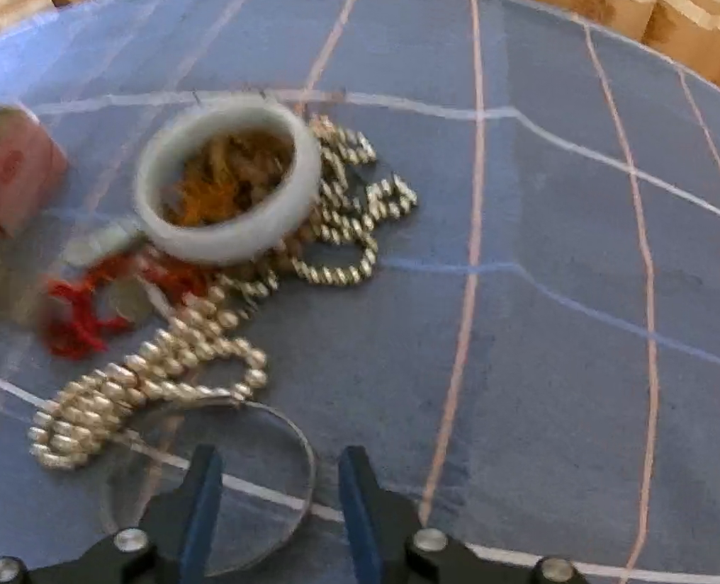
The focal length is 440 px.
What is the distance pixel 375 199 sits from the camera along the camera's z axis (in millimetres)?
172

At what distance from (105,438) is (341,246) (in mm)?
114

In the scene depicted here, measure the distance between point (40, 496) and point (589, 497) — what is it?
20.2 cm

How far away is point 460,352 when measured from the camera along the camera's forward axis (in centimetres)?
14.5

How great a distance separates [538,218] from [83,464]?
0.21 m

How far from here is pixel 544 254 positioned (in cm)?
16.5

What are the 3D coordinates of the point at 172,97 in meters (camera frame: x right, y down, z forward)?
(-0.105, -0.121, 0.225)

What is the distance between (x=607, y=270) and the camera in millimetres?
163

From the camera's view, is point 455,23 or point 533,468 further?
point 455,23

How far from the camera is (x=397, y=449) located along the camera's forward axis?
0.13 metres

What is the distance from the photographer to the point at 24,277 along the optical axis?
0.17 m

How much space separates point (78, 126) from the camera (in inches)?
8.75

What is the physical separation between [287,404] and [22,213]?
0.18m

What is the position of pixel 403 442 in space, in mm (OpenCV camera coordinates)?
(15, 47, 131)

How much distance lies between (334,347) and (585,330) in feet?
0.32

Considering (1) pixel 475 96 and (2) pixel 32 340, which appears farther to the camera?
(1) pixel 475 96

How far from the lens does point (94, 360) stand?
0.15 metres

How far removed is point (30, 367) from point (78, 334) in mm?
30

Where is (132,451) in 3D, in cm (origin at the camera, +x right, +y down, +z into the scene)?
(-7.9, 5.5, 12.9)

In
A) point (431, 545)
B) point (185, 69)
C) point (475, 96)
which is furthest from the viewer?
point (185, 69)

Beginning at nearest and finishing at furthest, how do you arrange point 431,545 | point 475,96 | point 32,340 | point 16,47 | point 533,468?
point 431,545 < point 533,468 < point 32,340 < point 475,96 < point 16,47

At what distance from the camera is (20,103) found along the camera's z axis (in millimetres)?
252

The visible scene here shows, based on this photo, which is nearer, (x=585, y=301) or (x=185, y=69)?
(x=585, y=301)
